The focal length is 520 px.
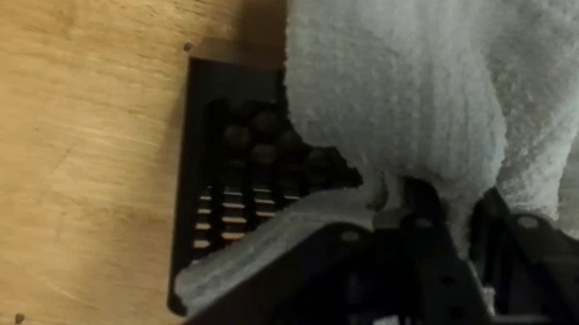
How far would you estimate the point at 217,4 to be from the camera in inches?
10.51

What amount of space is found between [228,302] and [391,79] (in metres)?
0.07

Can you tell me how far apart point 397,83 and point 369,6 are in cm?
2.3

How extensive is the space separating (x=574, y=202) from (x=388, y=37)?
89 millimetres

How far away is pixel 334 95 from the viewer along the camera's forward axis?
0.15 metres

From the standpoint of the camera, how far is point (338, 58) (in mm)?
143

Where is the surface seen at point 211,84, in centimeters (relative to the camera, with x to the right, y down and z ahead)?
(-3.8, -3.9, 26.3)

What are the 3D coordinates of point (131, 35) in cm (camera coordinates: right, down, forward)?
(-7.8, -6.4, 26.7)

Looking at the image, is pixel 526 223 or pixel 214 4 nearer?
pixel 526 223

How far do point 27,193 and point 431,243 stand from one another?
0.23m

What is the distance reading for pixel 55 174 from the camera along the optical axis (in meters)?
0.28

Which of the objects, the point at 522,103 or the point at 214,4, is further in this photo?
the point at 214,4

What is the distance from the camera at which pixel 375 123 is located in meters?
0.15

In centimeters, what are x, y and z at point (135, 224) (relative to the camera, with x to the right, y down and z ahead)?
(-8.1, 3.3, 29.4)

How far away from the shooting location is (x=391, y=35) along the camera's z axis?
139mm

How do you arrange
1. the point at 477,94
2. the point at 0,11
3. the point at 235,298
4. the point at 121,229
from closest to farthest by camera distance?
the point at 235,298
the point at 477,94
the point at 0,11
the point at 121,229

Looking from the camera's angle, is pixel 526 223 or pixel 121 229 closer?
pixel 526 223

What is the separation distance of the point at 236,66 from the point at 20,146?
0.11 m

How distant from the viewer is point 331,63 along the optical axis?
14.4cm

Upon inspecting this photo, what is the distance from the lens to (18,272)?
29.5cm

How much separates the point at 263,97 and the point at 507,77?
0.449 ft

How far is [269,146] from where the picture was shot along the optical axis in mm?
273

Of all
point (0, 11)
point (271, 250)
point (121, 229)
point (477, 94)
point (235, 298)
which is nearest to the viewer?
point (235, 298)
